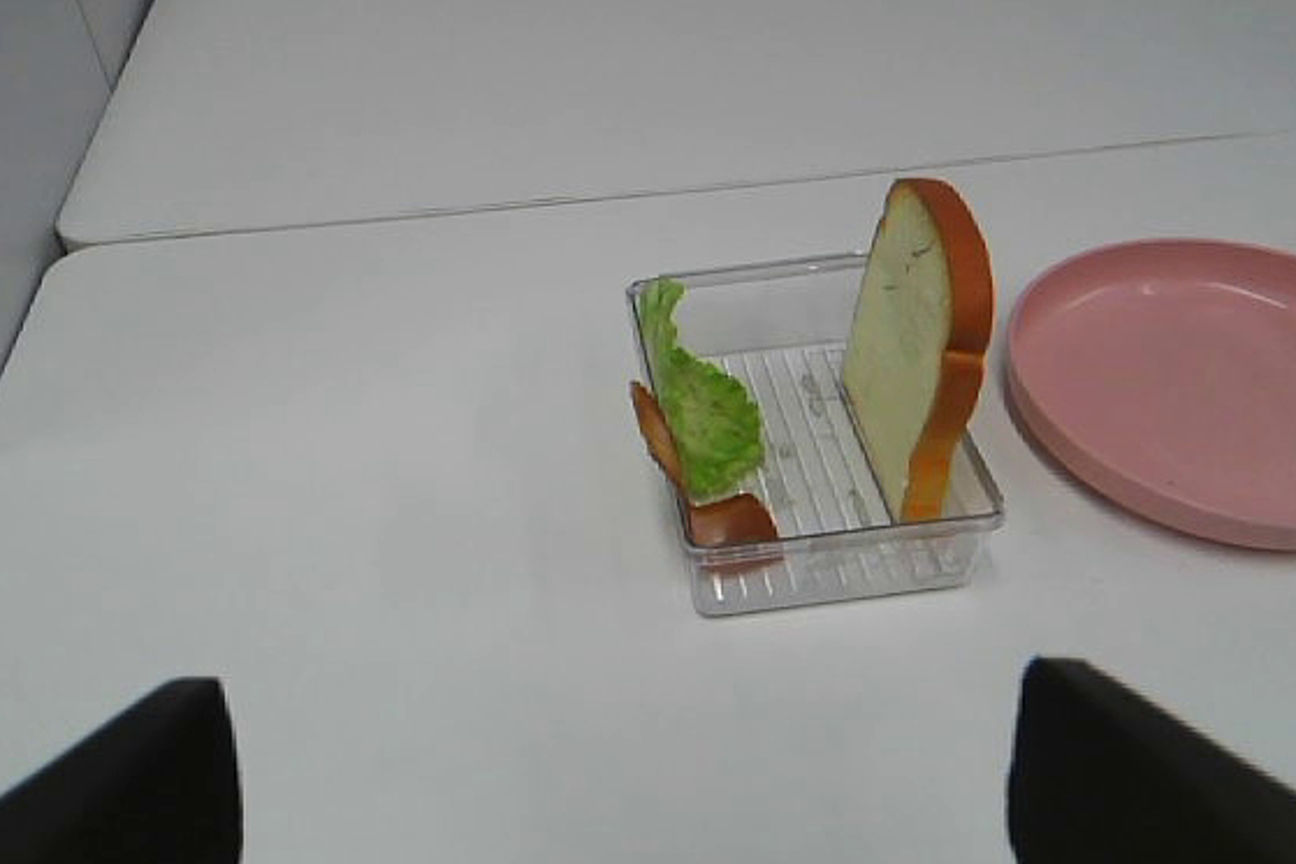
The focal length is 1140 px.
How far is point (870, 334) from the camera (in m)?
0.541
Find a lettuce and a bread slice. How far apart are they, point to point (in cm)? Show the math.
Lettuce: pixel (705, 404), depth: about 57.3 cm
Bread slice: pixel (923, 318), depth: about 47.5 cm
Offset in the image plane: about 8.8 cm
Depth offset = 57.3 - 47.5 = 9.8 cm
Straight-line distance = sqrt(offset in the image plane^2 + depth offset^2) = sqrt(8.8^2 + 9.8^2) = 13.2 cm
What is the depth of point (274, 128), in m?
0.801
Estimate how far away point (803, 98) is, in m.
0.811
